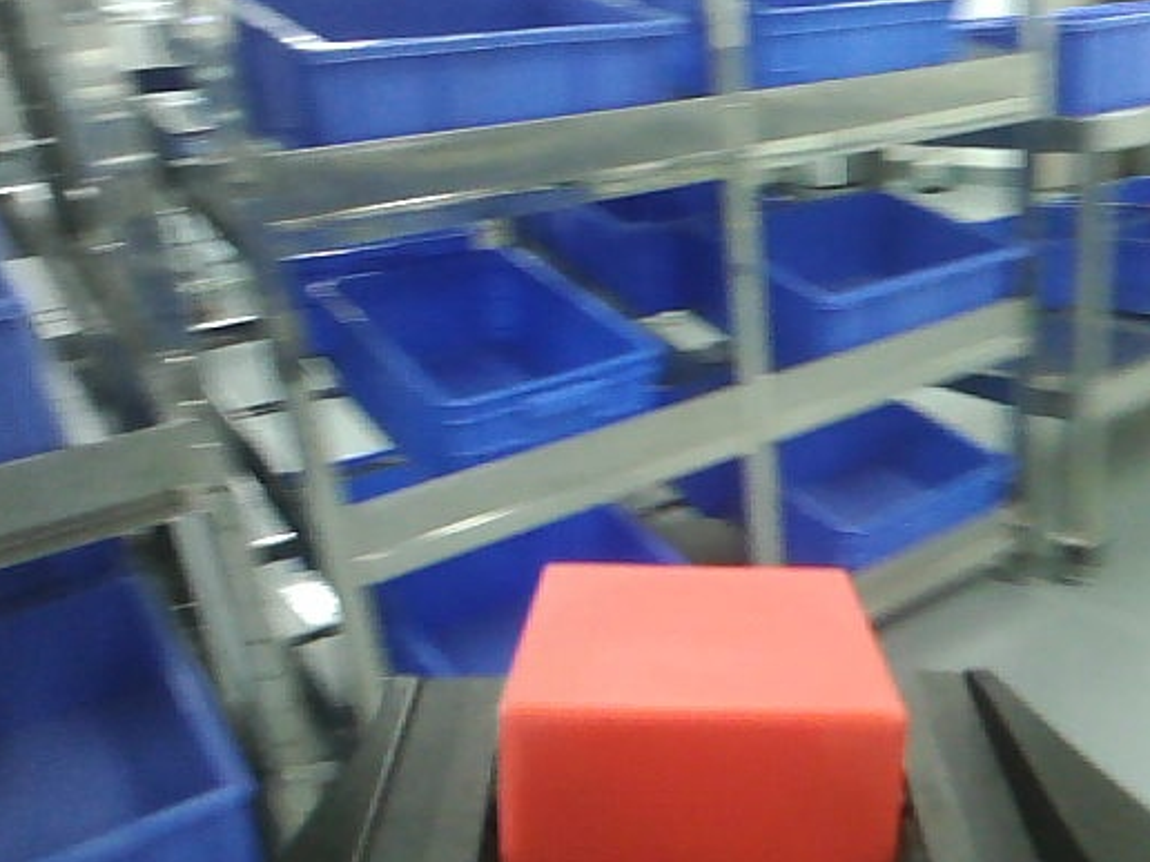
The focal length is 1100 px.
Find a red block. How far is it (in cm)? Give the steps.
Position in the image: (703, 742)
Opposite edges: (500, 794), (901, 794)
Size in the image = 901 − 500 = 401 px
Real size ≈ 3.1 cm
Distance = focal length × real size ÷ size in the image = 1100 × 3.1 ÷ 401 = 8.5 cm
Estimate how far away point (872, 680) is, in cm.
9.0
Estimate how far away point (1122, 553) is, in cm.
222.9
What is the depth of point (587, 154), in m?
1.30
